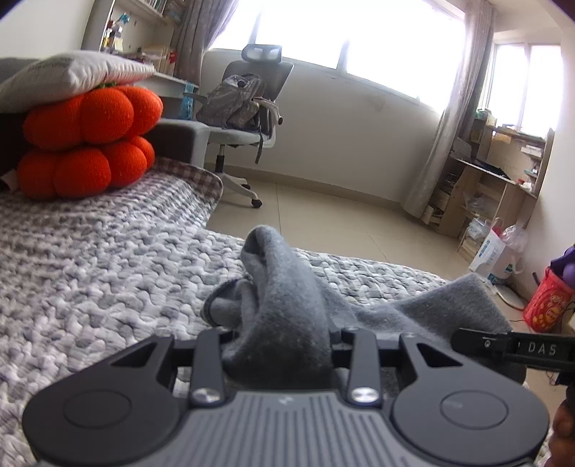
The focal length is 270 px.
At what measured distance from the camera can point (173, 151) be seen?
0.711m

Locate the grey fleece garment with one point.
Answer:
(288, 305)

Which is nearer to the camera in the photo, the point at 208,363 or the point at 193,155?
the point at 208,363

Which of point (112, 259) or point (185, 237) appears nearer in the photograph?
point (112, 259)

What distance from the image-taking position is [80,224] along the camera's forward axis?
345mm

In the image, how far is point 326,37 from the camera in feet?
6.175

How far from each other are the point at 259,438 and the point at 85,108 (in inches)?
23.93

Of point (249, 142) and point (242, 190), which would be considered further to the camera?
point (242, 190)

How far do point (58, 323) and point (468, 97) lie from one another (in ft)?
9.419

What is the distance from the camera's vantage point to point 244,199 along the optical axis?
179.8 centimetres

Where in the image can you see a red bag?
(549,305)

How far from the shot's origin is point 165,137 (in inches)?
27.25

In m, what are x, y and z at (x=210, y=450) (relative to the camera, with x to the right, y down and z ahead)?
(-0.016, 0.043, 0.039)

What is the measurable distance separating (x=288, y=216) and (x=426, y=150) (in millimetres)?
1608

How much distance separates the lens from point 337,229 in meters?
1.715

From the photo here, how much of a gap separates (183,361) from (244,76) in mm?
1850

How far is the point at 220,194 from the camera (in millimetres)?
736

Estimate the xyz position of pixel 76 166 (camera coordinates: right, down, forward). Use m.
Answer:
(-0.415, -0.142, 0.403)

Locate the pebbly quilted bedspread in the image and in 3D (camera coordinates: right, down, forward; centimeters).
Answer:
(107, 269), at (-20.4, 3.7, 25.6)

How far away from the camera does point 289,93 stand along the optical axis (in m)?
2.070
